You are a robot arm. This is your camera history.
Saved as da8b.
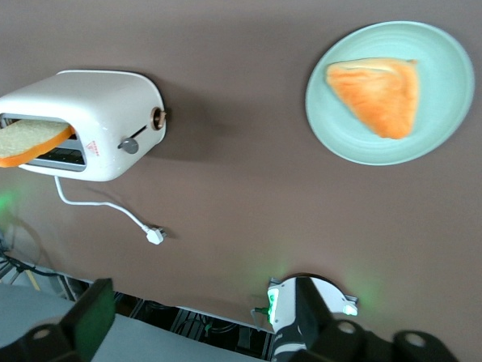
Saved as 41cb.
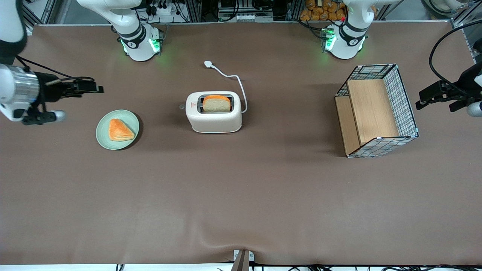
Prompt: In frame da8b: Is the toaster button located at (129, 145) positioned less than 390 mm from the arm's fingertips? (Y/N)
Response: Y

